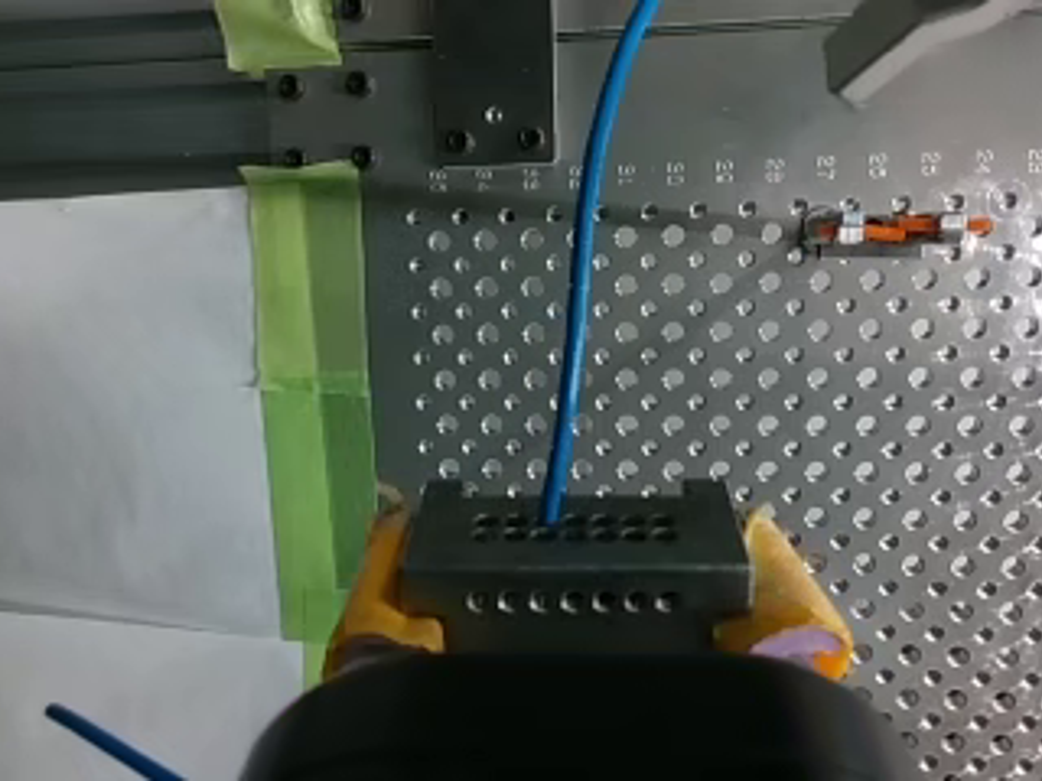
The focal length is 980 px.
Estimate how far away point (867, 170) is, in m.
0.393
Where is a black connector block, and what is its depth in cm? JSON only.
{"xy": [574, 538], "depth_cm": 12.5}
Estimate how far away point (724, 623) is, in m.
0.119
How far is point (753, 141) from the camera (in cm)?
39.7
